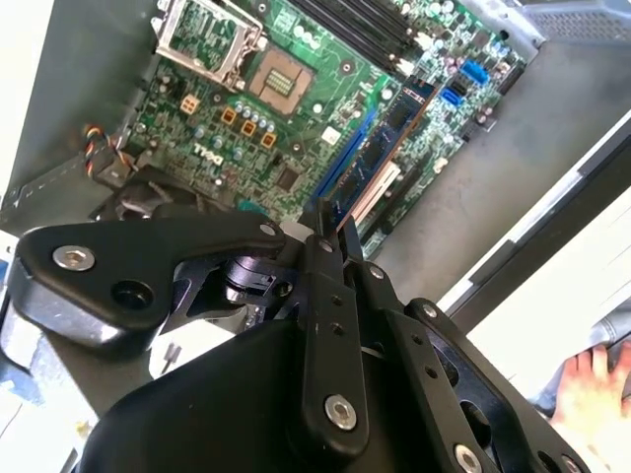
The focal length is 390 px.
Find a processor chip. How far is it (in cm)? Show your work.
Position in the image: (281, 79)
Edges: (267, 103), (294, 58)
Apparent size = √((294 − 267)² + (103 − 58)²) = 52 px
Actual size ≈ 4.0 cm
Depth = focal length × actual size / apparent size = 390 × 4.0 / 52 = 30.0 cm
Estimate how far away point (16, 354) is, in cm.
7.3
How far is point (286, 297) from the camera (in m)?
0.113
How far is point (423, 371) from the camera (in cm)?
7.9
